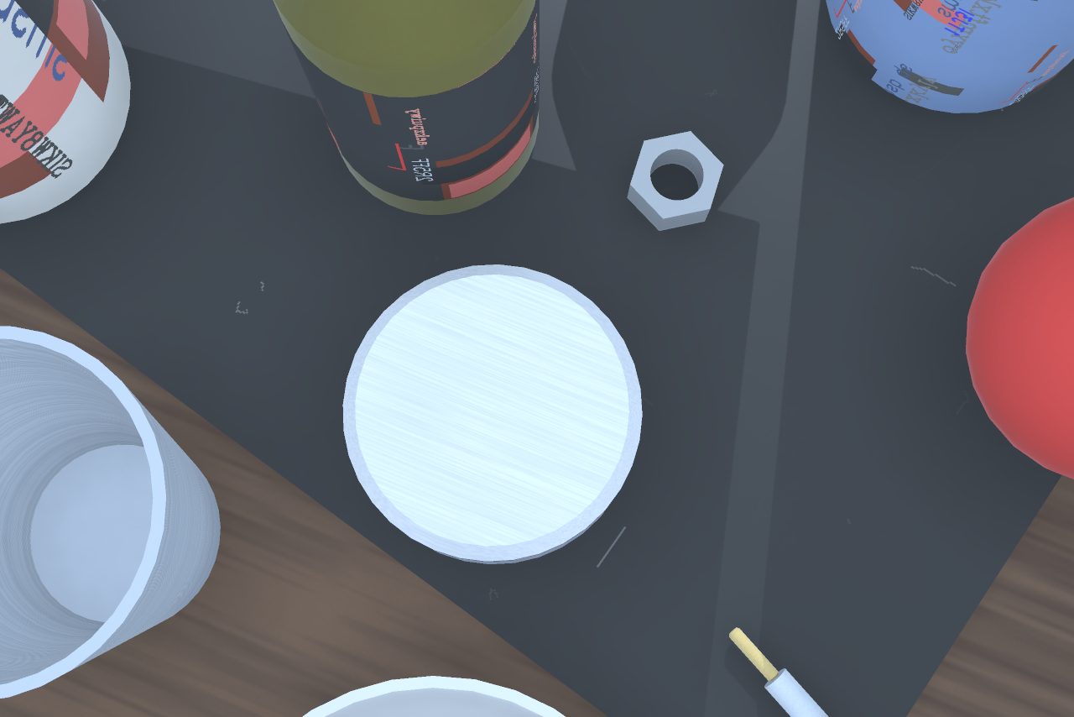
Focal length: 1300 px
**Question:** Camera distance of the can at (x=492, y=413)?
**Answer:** 0.364 m

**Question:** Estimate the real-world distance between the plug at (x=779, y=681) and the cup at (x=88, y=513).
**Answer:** 0.211 m

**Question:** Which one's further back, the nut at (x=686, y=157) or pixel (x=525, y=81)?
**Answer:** the nut at (x=686, y=157)

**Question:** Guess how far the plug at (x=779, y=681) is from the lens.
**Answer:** 0.377 m

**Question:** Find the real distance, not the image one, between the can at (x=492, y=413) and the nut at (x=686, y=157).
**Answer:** 0.106 m

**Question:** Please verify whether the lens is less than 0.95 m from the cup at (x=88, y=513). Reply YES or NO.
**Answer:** YES

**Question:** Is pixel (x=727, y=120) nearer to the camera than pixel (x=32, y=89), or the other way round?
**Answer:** pixel (x=32, y=89)

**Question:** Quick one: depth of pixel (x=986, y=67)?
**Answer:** 0.377 m

